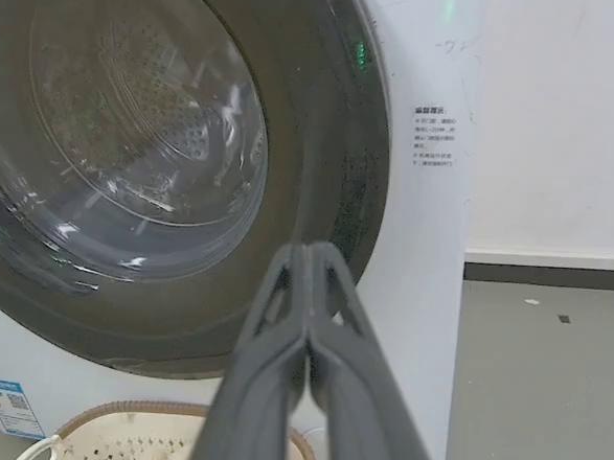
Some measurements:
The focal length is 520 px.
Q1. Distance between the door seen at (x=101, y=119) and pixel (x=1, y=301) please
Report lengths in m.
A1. 0.224

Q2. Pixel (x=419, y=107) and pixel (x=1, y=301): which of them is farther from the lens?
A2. pixel (x=1, y=301)

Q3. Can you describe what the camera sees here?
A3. A white front-loading washing machine with a large round, dark-rimmed door fills much of the view, and a metal drum shows through the glass. A grey gripper reaches in from the bottom, with part of a light-coloured basket beside it at the lower left. On the right are a white wall and a grey floor.

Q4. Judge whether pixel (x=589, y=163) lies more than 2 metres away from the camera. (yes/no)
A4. No

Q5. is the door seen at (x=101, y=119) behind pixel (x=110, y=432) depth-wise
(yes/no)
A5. No

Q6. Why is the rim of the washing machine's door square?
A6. The rim of the door is round, not square.

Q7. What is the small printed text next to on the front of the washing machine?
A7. The round door

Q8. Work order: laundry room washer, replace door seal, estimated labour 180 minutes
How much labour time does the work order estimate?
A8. 180 minutes

